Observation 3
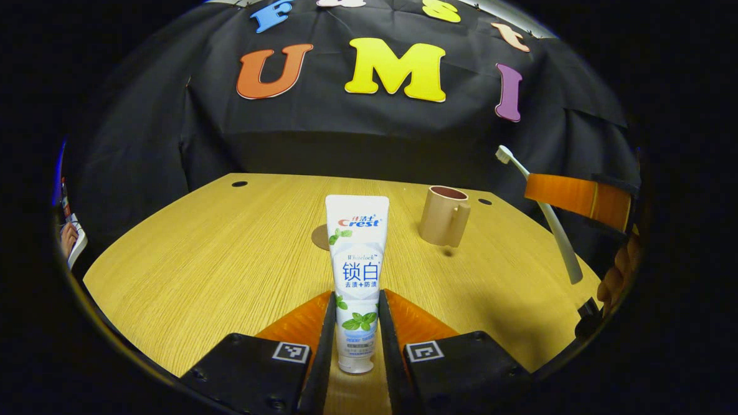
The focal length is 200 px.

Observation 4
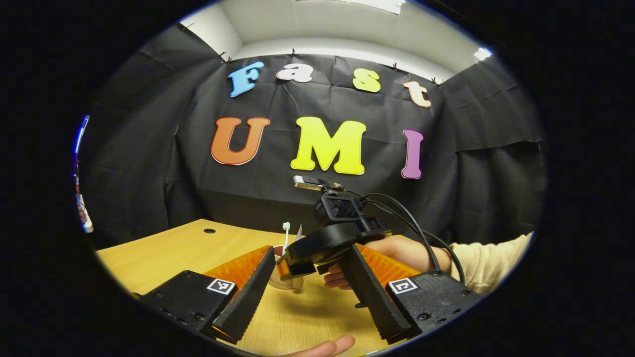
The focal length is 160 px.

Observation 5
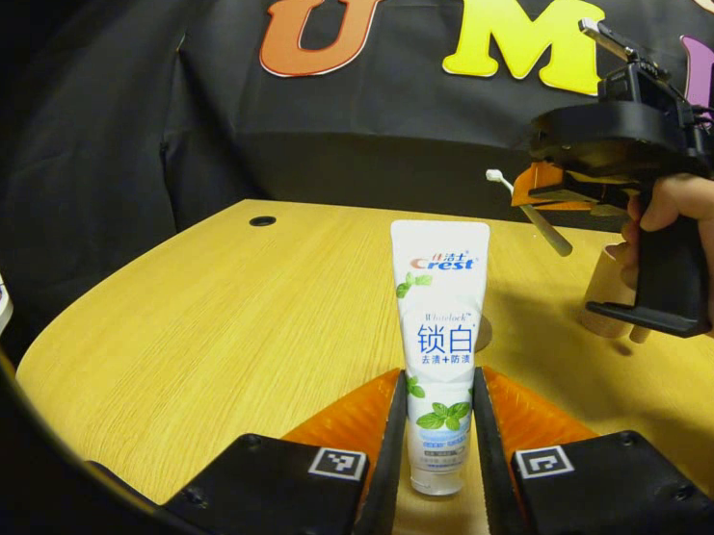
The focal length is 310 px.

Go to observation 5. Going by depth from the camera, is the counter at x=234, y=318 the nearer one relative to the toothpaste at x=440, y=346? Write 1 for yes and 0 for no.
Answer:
0
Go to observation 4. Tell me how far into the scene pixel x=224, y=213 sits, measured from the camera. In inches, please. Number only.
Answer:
24.9
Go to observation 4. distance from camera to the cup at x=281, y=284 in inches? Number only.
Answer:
11.0
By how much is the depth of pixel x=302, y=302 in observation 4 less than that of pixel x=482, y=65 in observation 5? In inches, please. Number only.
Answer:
7.9
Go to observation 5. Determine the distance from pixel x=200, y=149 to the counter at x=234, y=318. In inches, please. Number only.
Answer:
21.3
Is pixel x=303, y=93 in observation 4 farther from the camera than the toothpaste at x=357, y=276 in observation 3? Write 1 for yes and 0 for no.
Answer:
1
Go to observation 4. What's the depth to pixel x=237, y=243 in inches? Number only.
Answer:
18.2
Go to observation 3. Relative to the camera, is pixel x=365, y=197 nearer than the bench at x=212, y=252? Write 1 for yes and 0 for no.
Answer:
1
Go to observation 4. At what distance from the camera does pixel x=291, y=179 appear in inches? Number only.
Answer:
26.7
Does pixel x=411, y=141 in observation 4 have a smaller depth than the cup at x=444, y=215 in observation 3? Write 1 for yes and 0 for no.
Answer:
0
